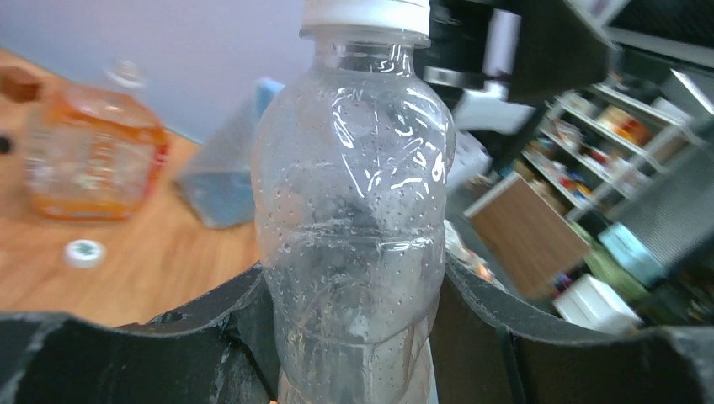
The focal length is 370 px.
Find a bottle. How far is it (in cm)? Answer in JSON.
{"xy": [353, 149], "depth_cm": 8.4}
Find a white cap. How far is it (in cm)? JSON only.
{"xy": [82, 252], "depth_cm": 37.5}
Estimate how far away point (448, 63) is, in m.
0.215
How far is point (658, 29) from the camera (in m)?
3.789
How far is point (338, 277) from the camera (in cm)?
9.1
